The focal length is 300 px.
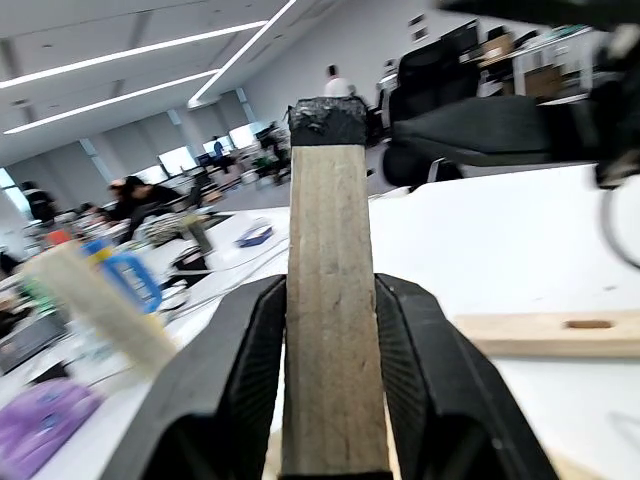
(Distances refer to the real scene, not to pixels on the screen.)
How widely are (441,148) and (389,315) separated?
0.065m

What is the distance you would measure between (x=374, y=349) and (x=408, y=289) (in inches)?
0.76

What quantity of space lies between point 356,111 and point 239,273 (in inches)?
24.55

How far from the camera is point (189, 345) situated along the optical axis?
6.2cm

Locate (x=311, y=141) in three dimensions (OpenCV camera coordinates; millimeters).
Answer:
(-5, -43, 109)

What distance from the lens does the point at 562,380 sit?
0.776 feet

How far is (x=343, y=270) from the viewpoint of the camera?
0.300 feet

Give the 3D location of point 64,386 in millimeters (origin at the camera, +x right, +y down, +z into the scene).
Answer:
(-372, 177, 428)

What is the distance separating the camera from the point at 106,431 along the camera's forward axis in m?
0.392

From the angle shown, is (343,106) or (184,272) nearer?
(343,106)

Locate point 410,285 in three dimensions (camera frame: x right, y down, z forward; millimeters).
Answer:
(23, 7, 83)

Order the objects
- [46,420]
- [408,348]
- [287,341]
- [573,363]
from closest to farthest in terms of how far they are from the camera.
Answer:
[408,348]
[287,341]
[573,363]
[46,420]

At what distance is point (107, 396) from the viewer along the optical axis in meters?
0.465

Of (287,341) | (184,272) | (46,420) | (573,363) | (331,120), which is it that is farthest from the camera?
(184,272)

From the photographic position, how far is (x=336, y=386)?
7.8cm

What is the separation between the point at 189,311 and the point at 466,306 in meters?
0.528

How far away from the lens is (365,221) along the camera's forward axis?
0.100 m

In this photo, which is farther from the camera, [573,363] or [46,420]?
[46,420]

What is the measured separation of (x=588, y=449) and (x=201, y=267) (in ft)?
2.505

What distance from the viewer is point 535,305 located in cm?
30.4

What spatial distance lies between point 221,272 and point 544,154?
2.415ft

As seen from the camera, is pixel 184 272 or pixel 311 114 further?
pixel 184 272

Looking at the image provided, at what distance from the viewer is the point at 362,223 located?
0.327 ft
